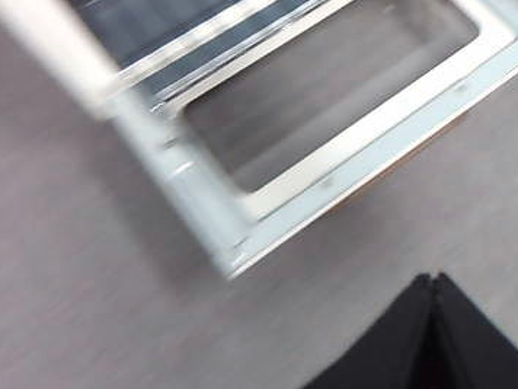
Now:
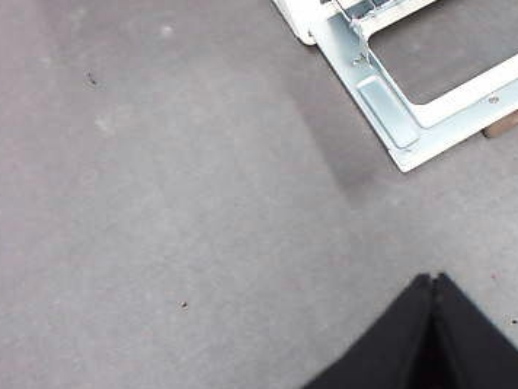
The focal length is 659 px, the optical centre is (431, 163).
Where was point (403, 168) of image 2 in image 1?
[236, 270]
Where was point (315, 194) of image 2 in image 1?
[136, 295]
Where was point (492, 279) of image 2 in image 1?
hidden
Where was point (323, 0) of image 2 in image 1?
[116, 67]
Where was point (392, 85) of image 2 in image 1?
[214, 169]
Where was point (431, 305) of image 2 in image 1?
on the gripper
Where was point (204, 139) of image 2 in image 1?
out of view
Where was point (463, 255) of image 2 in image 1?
[308, 350]
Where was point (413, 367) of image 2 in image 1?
on the gripper
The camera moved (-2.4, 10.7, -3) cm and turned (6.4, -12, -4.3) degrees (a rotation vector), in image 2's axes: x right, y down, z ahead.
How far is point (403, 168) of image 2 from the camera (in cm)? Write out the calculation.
Same point in image 1: (236, 270)
Lens distortion: small
Without the rotation = (236, 270) rotated by (-6.4, 12, 4.3) degrees = (367, 332)
Parallax in y = 332 - 168 = 164 px
Pixels from centre = 332 - 163 = 169 px
Depth = (focal length * move down - pixels from centre * move ahead) / parallax = (659 * 10.7 - 169 * (-3)) / 164 = (7051.3 - (-507)) / 164 = 7558.3 / 164 = 46.1 cm
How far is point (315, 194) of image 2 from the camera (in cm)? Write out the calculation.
Same point in image 1: (136, 295)
Lens distortion: small
Without the rotation = (136, 295) rotated by (-6.4, 12, 4.3) degrees = (273, 345)
Parallax in y = 345 - 194 = 151 px
Pixels from centre = 345 - 163 = 182 px
Depth = (focal length * move down - pixels from centre * move ahead) / parallax = (659 * 10.7 - 182 * (-3)) / 151 = (7051.3 - (-546)) / 151 = 7597.3 / 151 = 50.3 cm
